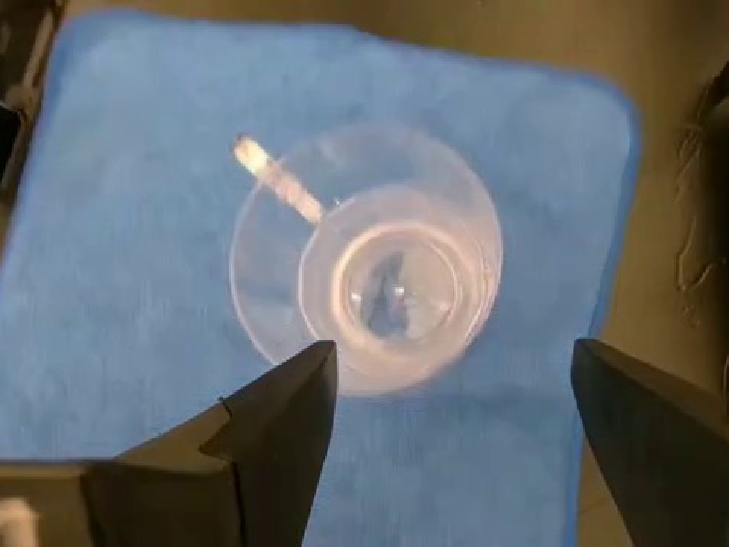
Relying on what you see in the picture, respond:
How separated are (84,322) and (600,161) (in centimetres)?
25.2

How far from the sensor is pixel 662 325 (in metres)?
0.192

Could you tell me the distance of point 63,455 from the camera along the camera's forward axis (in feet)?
0.766

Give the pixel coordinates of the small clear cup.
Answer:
(366,281)

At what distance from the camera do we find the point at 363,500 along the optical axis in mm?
202

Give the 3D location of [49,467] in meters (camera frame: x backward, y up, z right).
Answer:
(-0.036, -0.014, -0.022)

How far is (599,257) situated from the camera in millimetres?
199

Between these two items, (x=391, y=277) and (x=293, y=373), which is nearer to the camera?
(x=293, y=373)

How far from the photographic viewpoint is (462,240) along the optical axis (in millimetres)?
207

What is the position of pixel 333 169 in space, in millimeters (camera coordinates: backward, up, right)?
(-229, 49, -14)

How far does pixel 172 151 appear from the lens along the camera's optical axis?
252mm

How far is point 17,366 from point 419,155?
8.53 inches

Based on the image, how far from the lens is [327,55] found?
244 millimetres

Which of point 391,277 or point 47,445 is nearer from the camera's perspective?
point 391,277

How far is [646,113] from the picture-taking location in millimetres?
208

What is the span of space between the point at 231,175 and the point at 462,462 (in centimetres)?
17.0

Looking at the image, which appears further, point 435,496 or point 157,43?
point 157,43

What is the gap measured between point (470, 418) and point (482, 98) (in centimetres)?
14.5
